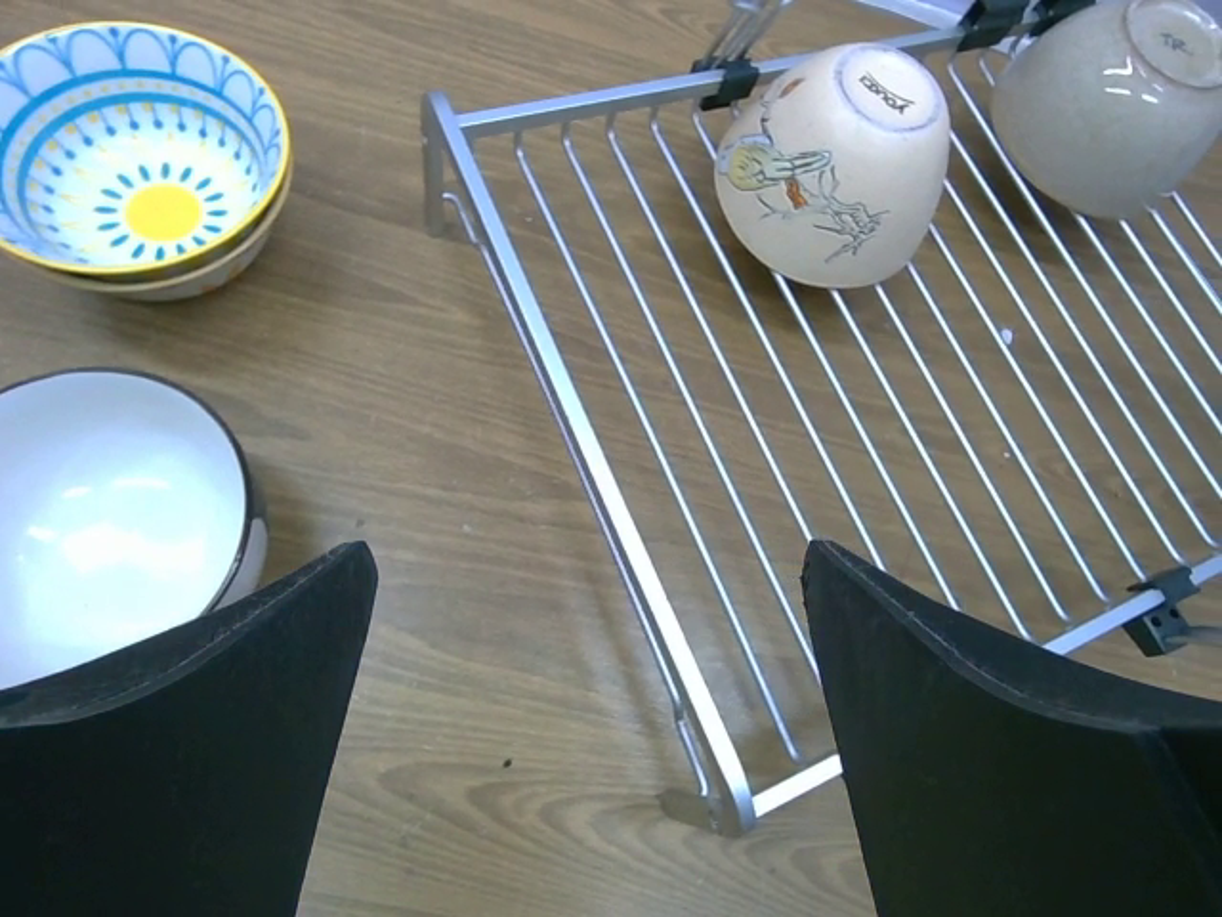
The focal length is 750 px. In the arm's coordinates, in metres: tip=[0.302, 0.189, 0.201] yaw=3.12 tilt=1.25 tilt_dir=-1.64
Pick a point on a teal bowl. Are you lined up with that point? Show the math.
Teal bowl: at (104, 526)
Going straight down, the gripper lands at: (534, 668)
Gap right in the image ≈ -0.169 m
Gap up in the image ≈ 0.048 m
Image right, in the arm's axes = (cos(yaw), sin(yaw)) = (cos(3.12), sin(3.12)) = (-1.000, 0.022)
Image up, in the arm's axes = (-sin(yaw), cos(yaw)) = (-0.022, -1.000)
Move = gap right * image right + gap up * image up = -0.169 * (-1.000, 0.022) + 0.048 * (-0.022, -1.000) = (0.168, -0.052) m
Goal = tip + move = (0.302, 0.189) + (0.168, -0.052) = (0.470, 0.137) m
Distance to move = sqrt(0.168^2 + (-0.052)^2) = 0.176 m
Lined up (within 0.02 m)? 0.176 >= 0.02, so no
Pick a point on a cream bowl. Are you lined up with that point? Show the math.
Cream bowl: at (835, 138)
Going straight down, the gripper lands at: (534, 668)
Gap right in the image ≈ 0.113 m
Gap up in the image ≈ 0.204 m
Image right, in the arm's axes = (cos(yaw), sin(yaw)) = (cos(3.12), sin(3.12)) = (-1.000, 0.022)
Image up, in the arm's axes = (-sin(yaw), cos(yaw)) = (-0.022, -1.000)
Move = gap right * image right + gap up * image up = 0.113 * (-1.000, 0.022) + 0.204 * (-0.022, -1.000) = (-0.117, -0.202) m
Goal = tip + move = (0.302, 0.189) + (-0.117, -0.202) = (0.185, -0.013) m
Distance to move = sqrt((-0.117)^2 + (-0.202)^2) = 0.233 m
Lined up (within 0.02 m)? 0.233 >= 0.02, so no
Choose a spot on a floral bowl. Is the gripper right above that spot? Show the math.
Floral bowl: at (138, 163)
Going straight down, the gripper lands at: (534, 668)
Gap right in the image ≈ -0.190 m
Gap up in the image ≈ 0.216 m
Image right, in the arm's axes = (cos(yaw), sin(yaw)) = (cos(3.12), sin(3.12)) = (-1.000, 0.022)
Image up, in the arm's axes = (-sin(yaw), cos(yaw)) = (-0.022, -1.000)
Move = gap right * image right + gap up * image up = -0.190 * (-1.000, 0.022) + 0.216 * (-0.022, -1.000) = (0.185, -0.220) m
Goal = tip + move = (0.302, 0.189) + (0.185, -0.220) = (0.487, -0.031) m
Distance to move = sqrt(0.185^2 + (-0.220)^2) = 0.287 m
Lined up (within 0.02 m)? 0.287 >= 0.02, so no
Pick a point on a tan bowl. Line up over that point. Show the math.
Tan bowl: at (1117, 96)
Going straight down, the gripper lands at: (534, 668)
Gap right in the image ≈ 0.269 m
Gap up in the image ≈ 0.263 m
Image right, in the arm's axes = (cos(yaw), sin(yaw)) = (cos(3.12), sin(3.12)) = (-1.000, 0.022)
Image up, in the arm's axes = (-sin(yaw), cos(yaw)) = (-0.022, -1.000)
Move = gap right * image right + gap up * image up = 0.269 * (-1.000, 0.022) + 0.263 * (-0.022, -1.000) = (-0.275, -0.257) m
Goal = tip + move = (0.302, 0.189) + (-0.275, -0.257) = (0.027, -0.068) m
Distance to move = sqrt((-0.275)^2 + (-0.257)^2) = 0.376 m
Already lined up (within 0.02 m)? 0.376 >= 0.02, so no
